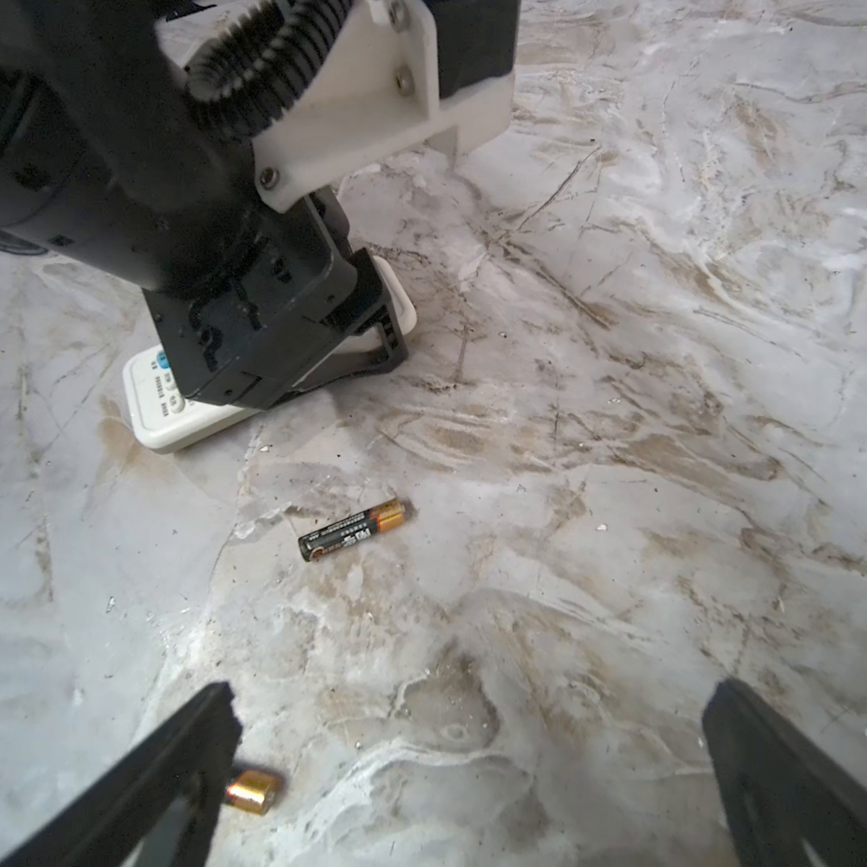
Query: Which side of the battery at pixel <386, 516> needs a block so the slim white plastic remote control can't slide sideways into it, left or right, from the camera's view?
Result: left
Query: Quick one: tapping the slim white plastic remote control to move it farther from the battery at pixel <386, 516>. left or right side, as seen in the image?
Result: right
